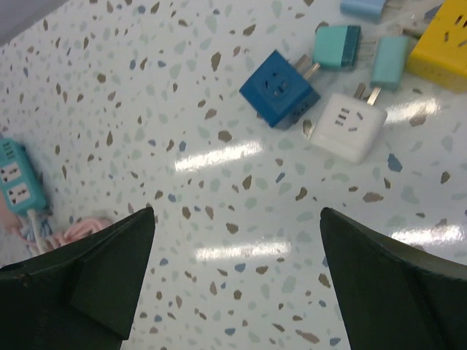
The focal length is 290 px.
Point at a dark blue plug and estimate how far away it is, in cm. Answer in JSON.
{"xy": [276, 90], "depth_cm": 29.8}
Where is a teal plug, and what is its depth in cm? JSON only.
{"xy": [392, 47], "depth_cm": 26.7}
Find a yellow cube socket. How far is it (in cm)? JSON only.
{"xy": [438, 57], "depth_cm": 23.8}
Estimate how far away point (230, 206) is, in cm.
40.0
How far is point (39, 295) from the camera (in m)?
0.07
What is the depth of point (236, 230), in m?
0.40
